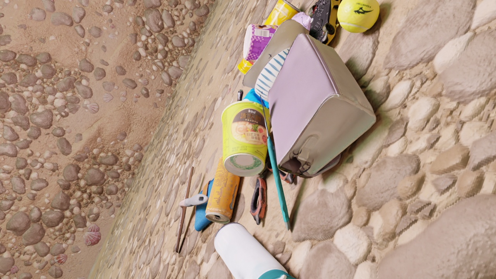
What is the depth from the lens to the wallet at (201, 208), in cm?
87.9
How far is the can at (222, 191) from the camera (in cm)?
79.5
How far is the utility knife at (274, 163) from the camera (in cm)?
56.6
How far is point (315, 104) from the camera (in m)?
0.51
